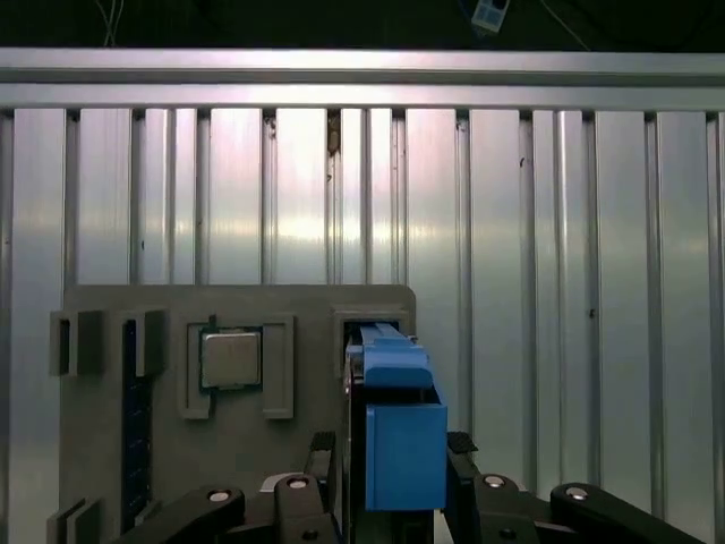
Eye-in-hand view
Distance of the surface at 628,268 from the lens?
That's 279 millimetres.

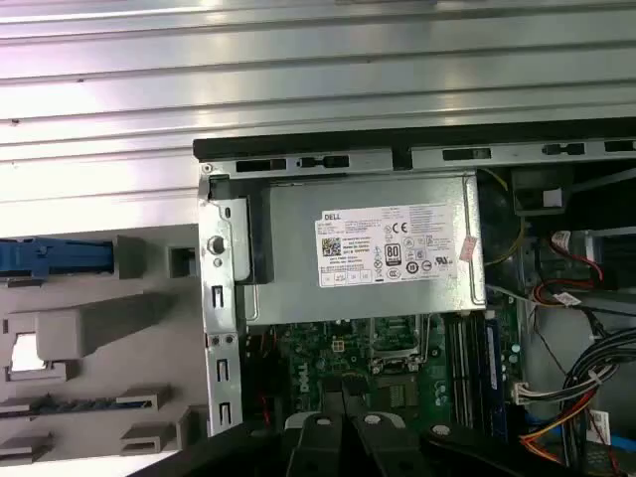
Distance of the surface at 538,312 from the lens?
That's 368 millimetres.

